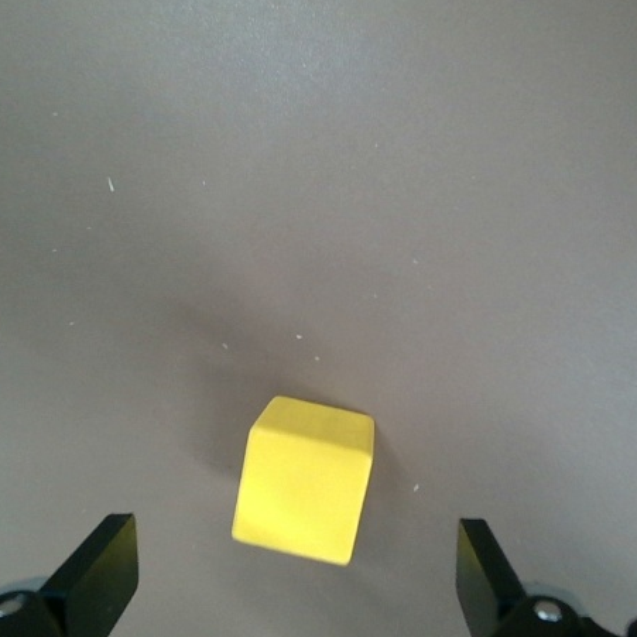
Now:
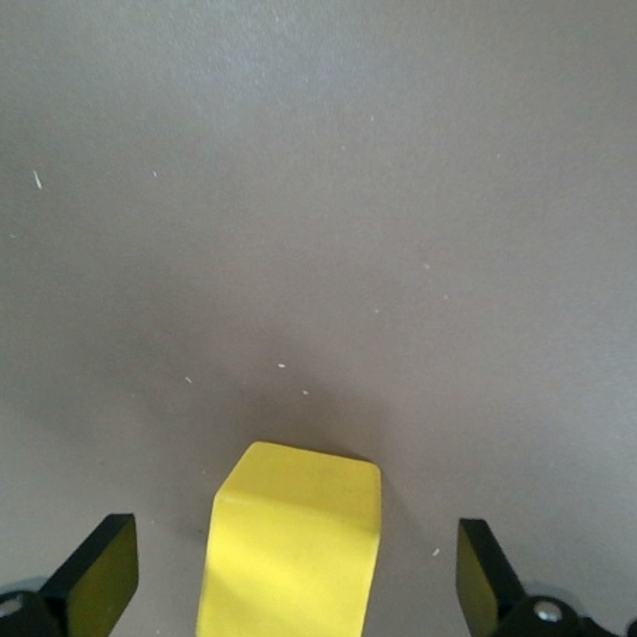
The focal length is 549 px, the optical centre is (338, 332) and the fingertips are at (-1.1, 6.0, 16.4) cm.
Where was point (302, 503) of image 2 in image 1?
[315, 437]
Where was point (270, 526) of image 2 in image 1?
[290, 452]
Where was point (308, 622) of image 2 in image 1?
[316, 525]
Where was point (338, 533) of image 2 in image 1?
[340, 458]
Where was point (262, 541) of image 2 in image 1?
[283, 463]
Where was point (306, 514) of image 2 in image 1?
[317, 444]
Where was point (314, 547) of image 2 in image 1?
[322, 468]
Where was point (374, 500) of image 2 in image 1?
[369, 439]
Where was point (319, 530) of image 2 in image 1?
[326, 456]
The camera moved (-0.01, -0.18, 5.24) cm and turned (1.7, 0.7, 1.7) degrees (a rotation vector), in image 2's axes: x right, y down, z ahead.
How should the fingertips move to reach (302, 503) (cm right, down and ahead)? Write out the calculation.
Same point in image 1: (315, 437)
Lens distortion: small
Corrected for the turn = (315, 437) rotated by (-1.7, -0.7, -1.7) degrees = (312, 455)
Disparity in y = 455 − 503 = -48 px
Pixels from centre = 455 − 332 = 123 px
Depth = (focal length × move down − pixels from centre × move ahead) / disparity = (549 × (-0.18) − 123 × 5.24) / (-48) = (-98.82 − 644.52) / (-48) = -743.34 / (-48) = 15.5 cm
Right of the camera = (x − centre x) × depth / focal length = (302 − 338) × 15.5 / 549 = -1.0 cm
Down from the camera = (y − centre y) × depth / focal length = (503 − 332) × 15.5 / 549 = 4.8 cm
From the fingertips = (right, down, depth) − fingertips = (-1.0, 4.8, 15.5) − (-1.1, 6.0, 16.4) = (0.1, -1.2, -0.9) cm
Between the fingers? maybe
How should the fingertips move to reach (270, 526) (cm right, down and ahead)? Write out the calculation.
Same point in image 1: (290, 452)
Lens distortion: small
Corrected for the turn = (290, 452) rotated by (-1.7, -0.7, -1.7) degrees = (287, 471)
Disparity in y = 471 − 526 = -55 px
Pixels from centre = 471 − 332 = 139 px
Depth = (focal length × move down − pixels from centre × move ahead) / disparity = (549 × (-0.18) − 139 × 5.24) / (-55) = (-98.82 − 728.36) / (-55) = -827.18 / (-55) = 15.0 cm
Right of the camera = (x − centre x) × depth / focal length = (270 − 338) × 15.0 / 549 = -1.9 cm
Down from the camera = (y − centre y) × depth / focal length = (526 − 332) × 15.0 / 549 = 5.3 cm
From the fingertips = (right, down, depth) − fingertips = (-1.9, 5.3, 15.0) − (-1.1, 6.0, 16.4) = (-0.8, -0.7, -1.4) cm
Between the fingers? yes
